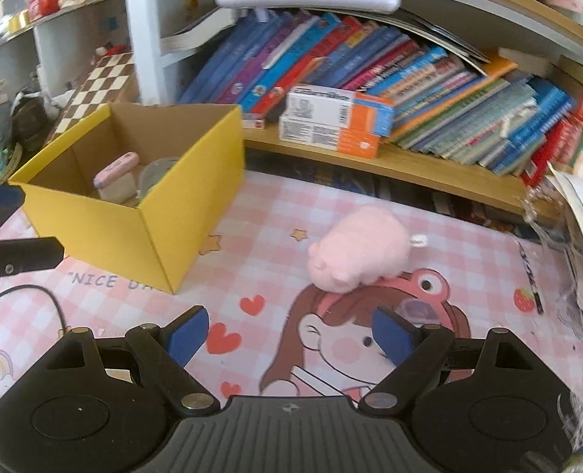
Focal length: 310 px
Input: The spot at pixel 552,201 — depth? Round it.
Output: The spot at pixel 552,201 sits about 38 centimeters away.
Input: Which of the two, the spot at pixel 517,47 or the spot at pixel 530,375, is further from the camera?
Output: The spot at pixel 517,47 is further away.
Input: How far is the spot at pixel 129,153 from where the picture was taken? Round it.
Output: Roughly 39 centimeters.
